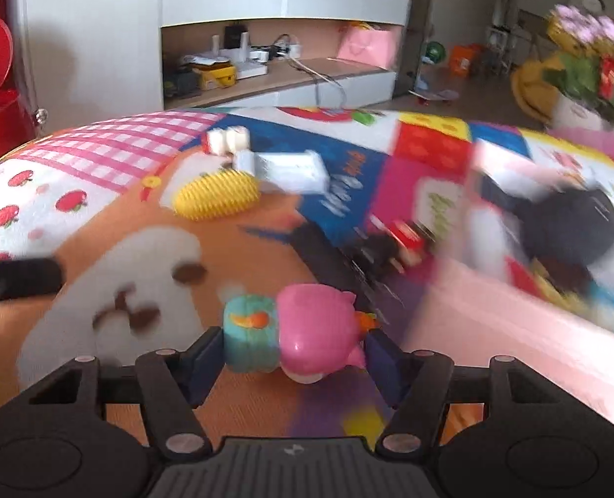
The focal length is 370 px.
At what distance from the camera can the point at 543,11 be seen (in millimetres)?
3639

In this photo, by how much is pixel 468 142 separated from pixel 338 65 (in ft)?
5.531

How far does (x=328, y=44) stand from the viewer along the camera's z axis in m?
1.940

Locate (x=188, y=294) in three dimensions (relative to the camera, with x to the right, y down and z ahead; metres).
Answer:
(-0.068, 0.026, 0.204)

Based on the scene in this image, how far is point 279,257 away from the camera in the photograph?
0.781 feet

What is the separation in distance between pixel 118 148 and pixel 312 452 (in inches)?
14.05

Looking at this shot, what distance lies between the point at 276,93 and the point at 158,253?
4.582 feet

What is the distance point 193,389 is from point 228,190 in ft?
0.591

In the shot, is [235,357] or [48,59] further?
[48,59]

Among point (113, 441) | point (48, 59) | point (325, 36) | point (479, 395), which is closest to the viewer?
point (113, 441)

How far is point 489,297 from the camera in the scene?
0.137 metres

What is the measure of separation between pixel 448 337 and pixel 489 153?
184 mm

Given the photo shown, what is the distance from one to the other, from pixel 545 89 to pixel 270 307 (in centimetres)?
181.7

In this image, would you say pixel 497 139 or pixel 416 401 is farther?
pixel 497 139

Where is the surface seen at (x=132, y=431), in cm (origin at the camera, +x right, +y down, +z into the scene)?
(-7.5, 7.9, 13.2)

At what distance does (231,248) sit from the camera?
239 millimetres

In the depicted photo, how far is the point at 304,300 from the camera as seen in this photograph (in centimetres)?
12.8

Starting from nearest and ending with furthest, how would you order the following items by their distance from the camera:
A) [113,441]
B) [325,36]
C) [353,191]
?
[113,441] < [353,191] < [325,36]

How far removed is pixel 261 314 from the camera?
0.123 meters

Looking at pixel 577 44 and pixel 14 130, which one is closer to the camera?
pixel 14 130

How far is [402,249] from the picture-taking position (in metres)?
0.220

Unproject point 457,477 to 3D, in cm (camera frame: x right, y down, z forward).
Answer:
(2.4, 3.6, 4.7)

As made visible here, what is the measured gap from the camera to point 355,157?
362 mm
